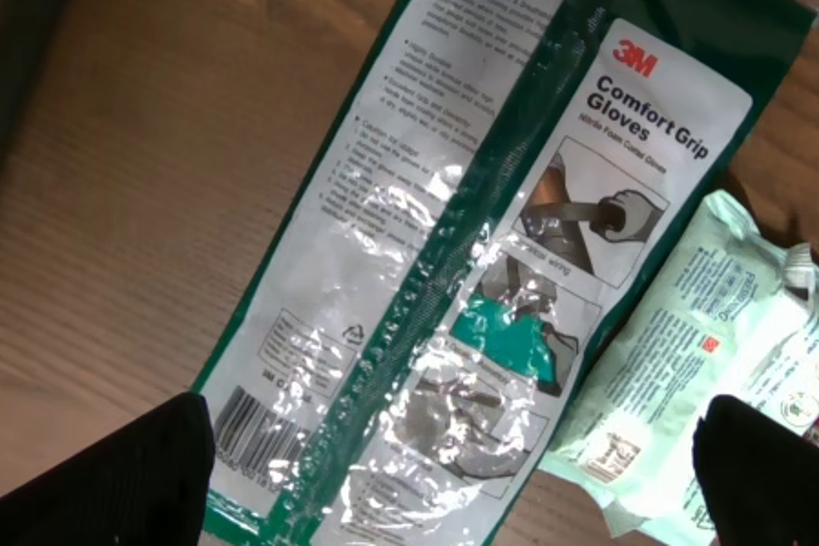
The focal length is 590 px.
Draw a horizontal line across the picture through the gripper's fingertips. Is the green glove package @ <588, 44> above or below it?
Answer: The green glove package @ <588, 44> appears above the gripper's fingertips in the picture.
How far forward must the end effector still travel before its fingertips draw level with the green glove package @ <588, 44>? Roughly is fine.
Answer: 15 centimetres from the fingertips.
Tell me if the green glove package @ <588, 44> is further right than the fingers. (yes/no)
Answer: yes
